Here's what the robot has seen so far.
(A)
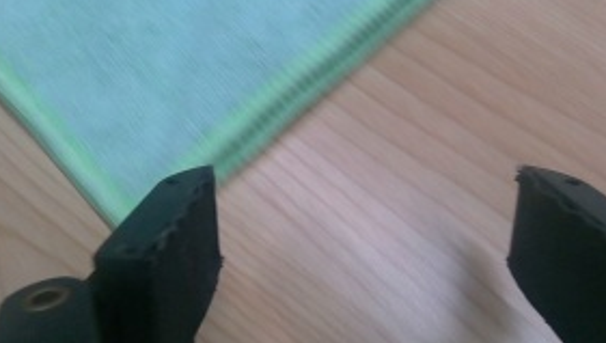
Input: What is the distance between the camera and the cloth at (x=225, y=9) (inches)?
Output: 5.9
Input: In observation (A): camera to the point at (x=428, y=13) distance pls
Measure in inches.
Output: 6.2
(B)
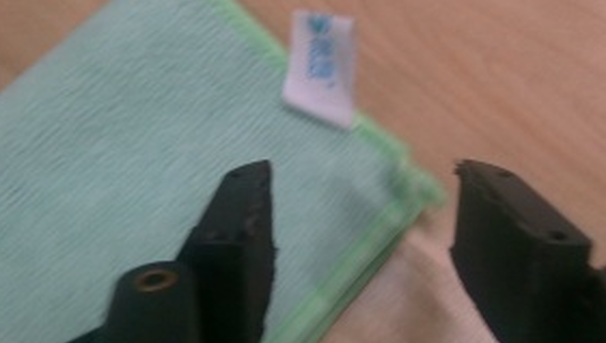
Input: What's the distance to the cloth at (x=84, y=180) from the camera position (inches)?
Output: 5.9
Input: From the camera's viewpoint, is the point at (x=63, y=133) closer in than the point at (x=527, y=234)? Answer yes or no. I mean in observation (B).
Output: No
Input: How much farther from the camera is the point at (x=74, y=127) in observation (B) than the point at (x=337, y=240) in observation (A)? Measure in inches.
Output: 1.3
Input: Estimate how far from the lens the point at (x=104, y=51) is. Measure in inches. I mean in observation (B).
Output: 6.5
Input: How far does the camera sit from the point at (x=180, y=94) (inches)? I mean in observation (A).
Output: 5.5
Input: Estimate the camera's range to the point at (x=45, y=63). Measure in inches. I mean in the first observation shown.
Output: 5.8
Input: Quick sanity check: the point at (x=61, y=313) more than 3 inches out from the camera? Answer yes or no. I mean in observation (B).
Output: Yes
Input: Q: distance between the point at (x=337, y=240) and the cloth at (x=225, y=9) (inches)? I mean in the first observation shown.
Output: 3.2
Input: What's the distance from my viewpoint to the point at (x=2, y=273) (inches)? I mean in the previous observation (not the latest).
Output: 5.0
